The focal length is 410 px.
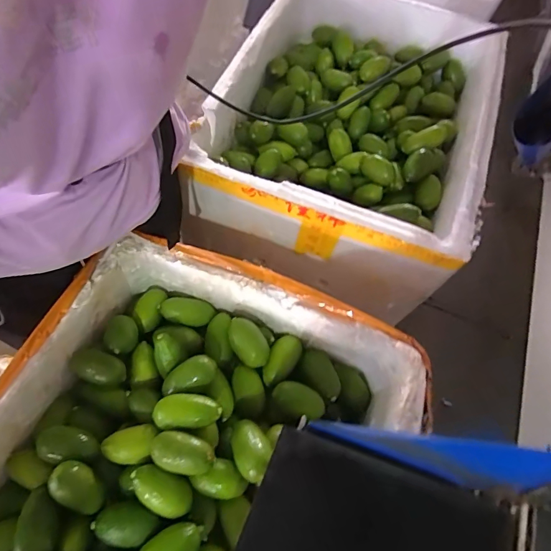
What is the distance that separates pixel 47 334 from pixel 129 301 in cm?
15.8

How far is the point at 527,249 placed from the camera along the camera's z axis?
4.011 ft

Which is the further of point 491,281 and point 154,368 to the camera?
point 491,281

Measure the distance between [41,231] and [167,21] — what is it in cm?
21.5

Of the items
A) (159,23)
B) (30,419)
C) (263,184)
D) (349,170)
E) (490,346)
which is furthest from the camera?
(490,346)

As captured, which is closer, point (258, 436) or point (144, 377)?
point (258, 436)

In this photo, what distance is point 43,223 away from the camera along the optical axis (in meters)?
0.32

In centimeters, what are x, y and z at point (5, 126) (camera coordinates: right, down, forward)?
(-12.5, -6.9, 17.5)

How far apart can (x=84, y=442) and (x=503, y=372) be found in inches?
45.08

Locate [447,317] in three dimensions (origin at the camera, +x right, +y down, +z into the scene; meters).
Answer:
(0.524, 0.131, 1.340)

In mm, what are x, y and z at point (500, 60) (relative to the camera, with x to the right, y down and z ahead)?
(397, -386, 789)

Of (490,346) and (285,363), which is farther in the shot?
(490,346)

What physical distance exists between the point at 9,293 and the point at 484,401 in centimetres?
123.6

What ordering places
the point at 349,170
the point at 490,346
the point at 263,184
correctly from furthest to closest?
the point at 490,346 > the point at 349,170 > the point at 263,184

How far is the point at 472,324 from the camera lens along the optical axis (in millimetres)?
1300

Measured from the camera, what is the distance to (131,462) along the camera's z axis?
16.94 inches

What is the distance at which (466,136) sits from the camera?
0.73m

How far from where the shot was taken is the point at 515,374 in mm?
1194

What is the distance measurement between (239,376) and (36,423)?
260 millimetres

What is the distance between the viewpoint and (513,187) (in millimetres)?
1258

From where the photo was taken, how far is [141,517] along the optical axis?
0.42 meters

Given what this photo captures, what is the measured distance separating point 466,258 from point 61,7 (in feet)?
1.75

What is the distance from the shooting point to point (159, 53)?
0.666ft
